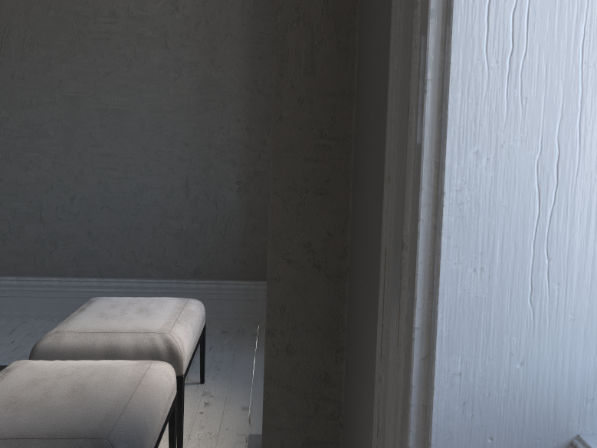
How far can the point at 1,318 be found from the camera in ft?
15.4

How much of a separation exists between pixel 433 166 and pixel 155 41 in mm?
4119

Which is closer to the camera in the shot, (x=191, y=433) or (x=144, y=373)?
(x=144, y=373)

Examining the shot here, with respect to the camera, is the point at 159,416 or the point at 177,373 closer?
the point at 159,416

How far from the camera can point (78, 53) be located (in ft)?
14.9

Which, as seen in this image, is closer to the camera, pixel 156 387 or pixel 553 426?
pixel 553 426

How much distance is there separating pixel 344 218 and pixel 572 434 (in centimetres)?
94

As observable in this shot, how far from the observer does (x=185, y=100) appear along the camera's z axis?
4589mm

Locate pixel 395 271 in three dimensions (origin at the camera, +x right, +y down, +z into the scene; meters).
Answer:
(0.12, 0.06, 0.86)

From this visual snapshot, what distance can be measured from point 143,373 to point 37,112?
285 cm

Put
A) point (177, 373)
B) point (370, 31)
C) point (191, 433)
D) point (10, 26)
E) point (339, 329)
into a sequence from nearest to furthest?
1. point (370, 31)
2. point (339, 329)
3. point (177, 373)
4. point (191, 433)
5. point (10, 26)

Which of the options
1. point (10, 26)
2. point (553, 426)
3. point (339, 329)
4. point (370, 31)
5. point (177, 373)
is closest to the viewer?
point (553, 426)

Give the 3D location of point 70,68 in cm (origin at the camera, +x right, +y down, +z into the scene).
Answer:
(-148, -102, 455)

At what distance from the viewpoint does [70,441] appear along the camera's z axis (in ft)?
5.85

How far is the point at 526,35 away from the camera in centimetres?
71

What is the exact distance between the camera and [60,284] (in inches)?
183

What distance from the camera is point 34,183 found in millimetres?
4625

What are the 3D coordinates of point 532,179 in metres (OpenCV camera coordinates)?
(0.26, -0.05, 0.73)

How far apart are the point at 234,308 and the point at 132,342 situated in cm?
204

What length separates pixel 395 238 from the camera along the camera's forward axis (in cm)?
86

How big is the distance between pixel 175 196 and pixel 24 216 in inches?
38.9

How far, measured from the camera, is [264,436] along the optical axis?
5.58 ft

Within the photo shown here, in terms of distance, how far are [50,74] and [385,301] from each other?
4.16 metres
